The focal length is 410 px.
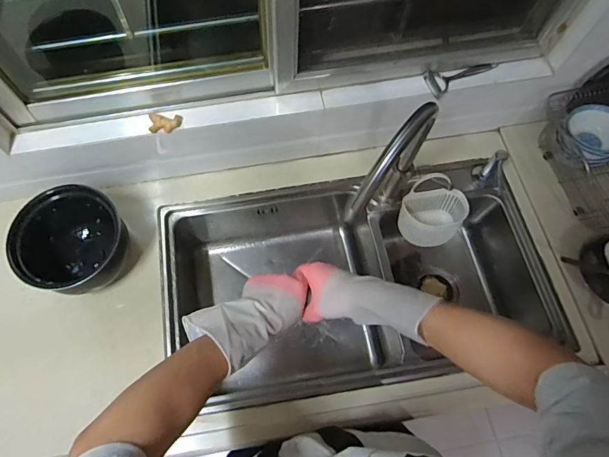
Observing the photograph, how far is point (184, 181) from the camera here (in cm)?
95.1

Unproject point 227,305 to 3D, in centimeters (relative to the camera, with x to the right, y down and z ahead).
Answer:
(-10.7, 10.6, 55.6)

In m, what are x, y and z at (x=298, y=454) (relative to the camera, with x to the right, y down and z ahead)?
(-0.011, 0.322, 0.582)

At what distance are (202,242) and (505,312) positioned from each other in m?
0.756

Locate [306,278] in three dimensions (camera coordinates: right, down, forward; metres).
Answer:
(0.001, 0.077, 0.626)

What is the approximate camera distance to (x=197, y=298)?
3.289 feet

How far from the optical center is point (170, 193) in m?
0.942

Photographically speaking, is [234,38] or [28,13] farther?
[234,38]

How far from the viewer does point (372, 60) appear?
867 mm

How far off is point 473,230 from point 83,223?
36.90 inches

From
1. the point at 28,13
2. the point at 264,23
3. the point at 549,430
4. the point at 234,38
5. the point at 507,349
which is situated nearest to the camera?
the point at 549,430

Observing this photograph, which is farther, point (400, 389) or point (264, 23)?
point (400, 389)

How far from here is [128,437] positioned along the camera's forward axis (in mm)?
372

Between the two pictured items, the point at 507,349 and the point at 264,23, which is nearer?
the point at 507,349

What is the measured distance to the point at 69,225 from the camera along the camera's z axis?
0.826m

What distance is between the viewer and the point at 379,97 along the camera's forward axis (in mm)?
846

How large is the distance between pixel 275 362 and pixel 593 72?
0.942 metres

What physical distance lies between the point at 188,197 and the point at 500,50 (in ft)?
2.388

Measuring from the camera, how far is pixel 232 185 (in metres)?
0.959

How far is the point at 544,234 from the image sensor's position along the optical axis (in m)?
0.927

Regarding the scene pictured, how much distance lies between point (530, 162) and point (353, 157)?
41.0 centimetres

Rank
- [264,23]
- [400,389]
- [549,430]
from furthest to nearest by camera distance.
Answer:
[400,389]
[264,23]
[549,430]

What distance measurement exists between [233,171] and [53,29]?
52.8cm
